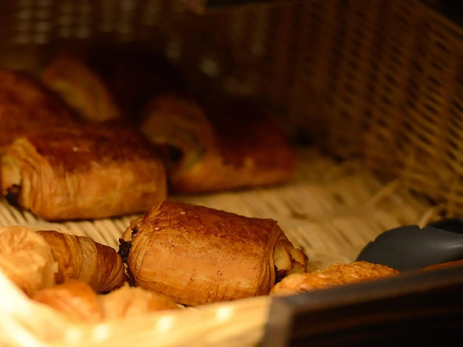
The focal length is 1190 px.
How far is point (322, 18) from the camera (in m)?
0.856
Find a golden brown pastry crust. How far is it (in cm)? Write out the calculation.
Location: (203, 254)
Edge pixels: (120, 248), (304, 261)
Span in pixels = sqrt((304 - 120)**2 + (261 - 248)**2) = 184 px
Actual span ~ 10.0 cm
Distance from the camera = focal length * actual span / span in pixels = 1190 * 10.0 / 184 = 64.7 cm
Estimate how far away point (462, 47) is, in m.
0.726
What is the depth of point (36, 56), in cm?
85.8
